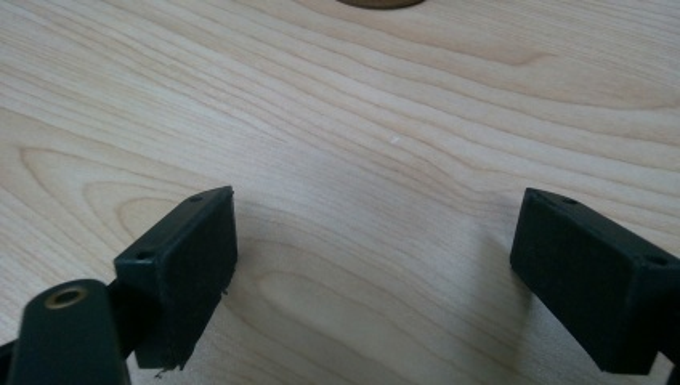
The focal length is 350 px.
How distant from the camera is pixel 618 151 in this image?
0.121 m

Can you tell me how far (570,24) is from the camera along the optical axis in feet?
0.493

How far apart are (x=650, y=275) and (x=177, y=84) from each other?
15.0 centimetres

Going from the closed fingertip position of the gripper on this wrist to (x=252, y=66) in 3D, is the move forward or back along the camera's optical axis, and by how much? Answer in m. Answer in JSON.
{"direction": "forward", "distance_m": 0.027}

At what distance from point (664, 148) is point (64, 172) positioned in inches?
8.23

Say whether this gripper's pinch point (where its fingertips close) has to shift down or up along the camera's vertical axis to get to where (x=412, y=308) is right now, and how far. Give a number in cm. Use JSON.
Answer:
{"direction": "down", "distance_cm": 2.4}

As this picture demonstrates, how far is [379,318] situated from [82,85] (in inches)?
5.57

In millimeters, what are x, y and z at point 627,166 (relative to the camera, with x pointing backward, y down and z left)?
(-119, -9, -100)

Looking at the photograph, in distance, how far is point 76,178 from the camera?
0.117m

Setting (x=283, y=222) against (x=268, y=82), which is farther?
(x=268, y=82)

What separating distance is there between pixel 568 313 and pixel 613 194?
0.210 feet

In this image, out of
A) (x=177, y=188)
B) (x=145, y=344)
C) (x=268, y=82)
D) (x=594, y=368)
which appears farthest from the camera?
(x=268, y=82)

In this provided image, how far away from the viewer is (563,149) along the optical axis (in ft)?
0.399

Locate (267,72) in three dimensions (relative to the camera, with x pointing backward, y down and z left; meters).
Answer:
(-0.138, -0.048, 0.028)

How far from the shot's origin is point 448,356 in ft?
0.300

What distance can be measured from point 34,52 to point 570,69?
0.723 feet

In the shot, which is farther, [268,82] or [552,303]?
[268,82]

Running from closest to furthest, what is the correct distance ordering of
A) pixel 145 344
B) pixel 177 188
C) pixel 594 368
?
pixel 145 344, pixel 594 368, pixel 177 188

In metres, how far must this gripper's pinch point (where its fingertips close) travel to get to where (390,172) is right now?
0.018

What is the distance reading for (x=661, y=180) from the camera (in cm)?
11.6

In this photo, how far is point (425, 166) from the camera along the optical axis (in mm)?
119

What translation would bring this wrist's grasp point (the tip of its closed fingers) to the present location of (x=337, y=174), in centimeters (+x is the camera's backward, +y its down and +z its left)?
(-0.5, -1.5, 0.9)

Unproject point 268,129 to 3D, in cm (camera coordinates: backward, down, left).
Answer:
(-12.6, -2.3, 2.5)

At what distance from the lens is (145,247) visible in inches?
2.44

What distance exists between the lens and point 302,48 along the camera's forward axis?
144mm

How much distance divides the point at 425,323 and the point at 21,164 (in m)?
0.143
